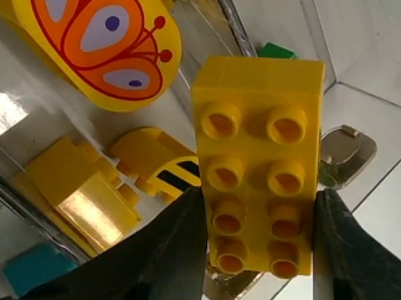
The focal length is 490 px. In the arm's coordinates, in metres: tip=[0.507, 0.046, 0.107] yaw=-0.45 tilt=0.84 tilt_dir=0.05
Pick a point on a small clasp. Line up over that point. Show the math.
Small clasp: at (345, 151)
Spot straight below the gripper: (253, 199)
Gap right in the picture ≈ 0.098 m
Gap up in the picture ≈ -0.039 m (measured parallel to the ground, though from here the point appears above the landing spot)
Picture right, in the arm's axes = (cos(yaw), sin(yaw)) = (cos(-0.45), sin(-0.45)) = (0.900, -0.435)
Picture up, in the arm's axes = (-sin(yaw), cos(yaw)) = (0.435, 0.900)
Move = gap right × picture right + gap up × picture up = 0.098 × (0.900, -0.435) + (-0.039) × (0.435, 0.900) = (0.071, -0.078) m
New position = tip + move = (0.507, 0.046) + (0.071, -0.078) = (0.578, -0.032) m
Distance to move = √(0.071² + (-0.078)²) = 0.105 m
Lined up already (within 0.02 m)? 0.105 ≥ 0.02, so no
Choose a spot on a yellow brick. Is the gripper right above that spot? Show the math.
Yellow brick: at (259, 162)
Spot straight below the gripper: (253, 199)
Gap right in the picture ≈ -0.010 m
Gap up in the picture ≈ 0.023 m
Picture right, in the arm's axes = (cos(yaw), sin(yaw)) = (cos(-0.45), sin(-0.45)) = (0.900, -0.435)
Picture up, in the arm's axes = (-sin(yaw), cos(yaw)) = (0.435, 0.900)
Move = gap right × picture right + gap up × picture up = -0.010 × (0.900, -0.435) + 0.023 × (0.435, 0.900) = (0.001, 0.025) m
New position = tip + move = (0.507, 0.046) + (0.001, 0.025) = (0.508, 0.071) m
Distance to move = √(0.001² + 0.025²) = 0.025 m
Lined up (within 0.02 m)? 0.025 ≥ 0.02, so no
